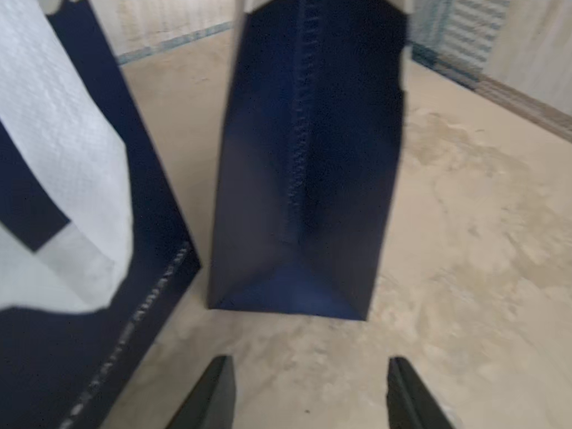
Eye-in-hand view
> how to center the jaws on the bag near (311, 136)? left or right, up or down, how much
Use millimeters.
left 1 and up 28
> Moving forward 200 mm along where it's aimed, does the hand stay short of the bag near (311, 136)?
nope
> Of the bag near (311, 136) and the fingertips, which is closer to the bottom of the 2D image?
the fingertips
